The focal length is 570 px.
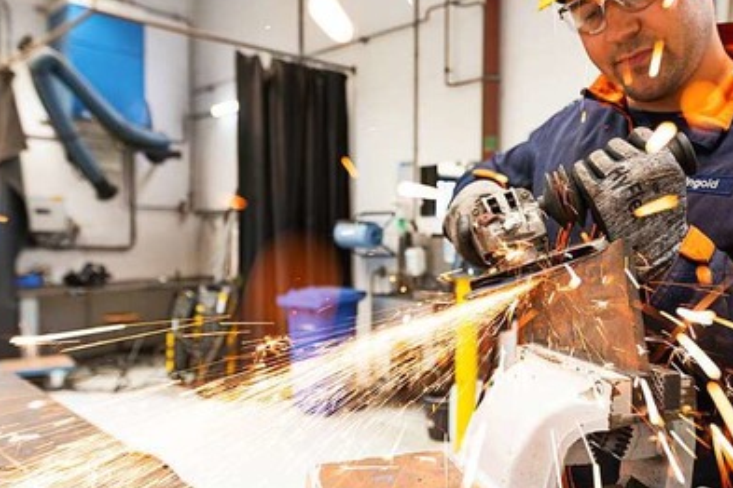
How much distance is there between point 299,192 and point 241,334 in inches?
61.5

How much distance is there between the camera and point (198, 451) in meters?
3.84

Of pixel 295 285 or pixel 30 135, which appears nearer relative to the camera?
pixel 295 285

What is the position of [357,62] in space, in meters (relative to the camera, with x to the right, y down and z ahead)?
(-0.09, -1.85, 5.67)

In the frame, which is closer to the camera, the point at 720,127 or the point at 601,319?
the point at 601,319

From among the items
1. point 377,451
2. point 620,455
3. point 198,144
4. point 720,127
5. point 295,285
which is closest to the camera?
point 620,455

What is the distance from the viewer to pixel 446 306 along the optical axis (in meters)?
1.95

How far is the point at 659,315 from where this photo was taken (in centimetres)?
101

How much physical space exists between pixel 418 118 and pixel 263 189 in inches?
63.7

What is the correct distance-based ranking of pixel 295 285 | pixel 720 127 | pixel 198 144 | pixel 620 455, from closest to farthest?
pixel 620 455 → pixel 720 127 → pixel 295 285 → pixel 198 144

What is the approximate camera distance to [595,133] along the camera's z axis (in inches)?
52.5

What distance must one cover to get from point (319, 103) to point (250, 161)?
0.90m

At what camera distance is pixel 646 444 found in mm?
778

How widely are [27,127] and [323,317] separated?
14.6ft

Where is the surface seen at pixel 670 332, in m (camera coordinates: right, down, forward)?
(0.54, 0.16, 1.02)

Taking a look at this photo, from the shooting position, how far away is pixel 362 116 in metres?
5.69

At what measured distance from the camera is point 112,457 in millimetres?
1348

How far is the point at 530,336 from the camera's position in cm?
99

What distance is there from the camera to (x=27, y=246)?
6.27m

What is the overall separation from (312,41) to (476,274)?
5616 millimetres

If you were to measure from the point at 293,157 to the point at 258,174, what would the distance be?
1.31 feet

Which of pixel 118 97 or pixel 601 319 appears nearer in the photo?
pixel 601 319

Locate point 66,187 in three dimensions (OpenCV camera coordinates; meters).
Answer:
(-3.53, -0.69, 6.85)
